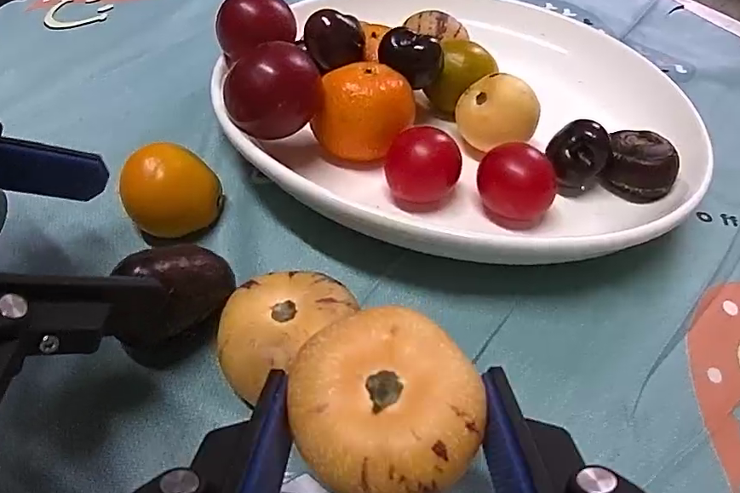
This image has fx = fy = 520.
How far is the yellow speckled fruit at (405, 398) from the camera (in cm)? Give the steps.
Real size ≈ 4.0 cm
Opposite edges: (300, 451), (473, 365)
Apparent size = sqrt((473 - 300)^2 + (451 - 365)^2) = 193 px
Distance = focal length * real size / apparent size = 520 * 4.0 / 193 = 10.8 cm
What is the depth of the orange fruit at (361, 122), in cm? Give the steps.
Real size ≈ 4.4 cm
Opposite edges: (353, 161), (375, 63)
Apparent size = sqrt((375 - 353)^2 + (161 - 63)^2) = 100 px
Distance = focal length * real size / apparent size = 520 * 4.4 / 100 = 22.9 cm
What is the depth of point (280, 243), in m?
0.200
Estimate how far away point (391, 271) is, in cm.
19.5
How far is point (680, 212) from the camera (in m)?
0.181
